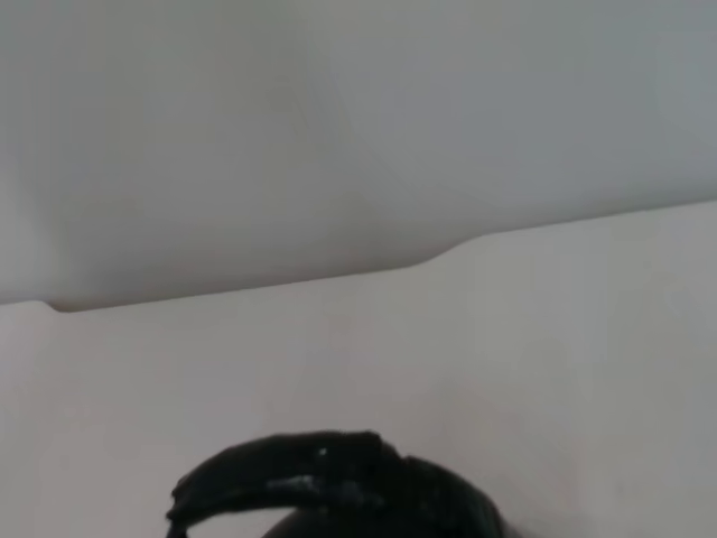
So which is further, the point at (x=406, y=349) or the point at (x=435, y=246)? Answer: the point at (x=435, y=246)
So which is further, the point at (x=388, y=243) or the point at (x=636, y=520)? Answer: the point at (x=388, y=243)
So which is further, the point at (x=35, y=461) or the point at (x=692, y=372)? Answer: the point at (x=35, y=461)
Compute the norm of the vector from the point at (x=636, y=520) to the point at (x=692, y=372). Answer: 8.7 centimetres
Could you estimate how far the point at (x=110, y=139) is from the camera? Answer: 50.2 centimetres
